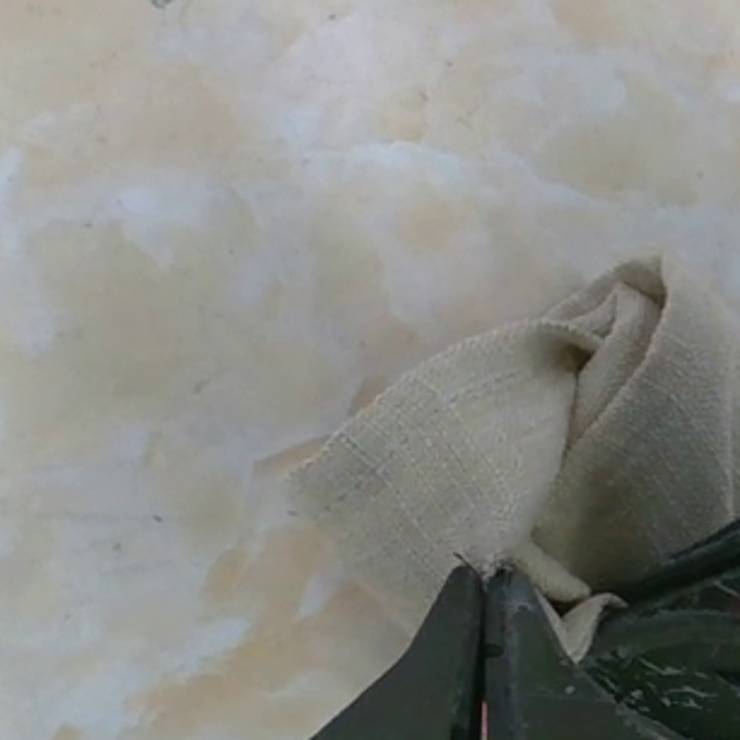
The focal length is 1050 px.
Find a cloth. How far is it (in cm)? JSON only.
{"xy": [560, 451], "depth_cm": 16.3}
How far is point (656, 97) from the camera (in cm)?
21.9
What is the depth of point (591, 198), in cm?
21.1
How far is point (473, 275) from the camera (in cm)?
20.3
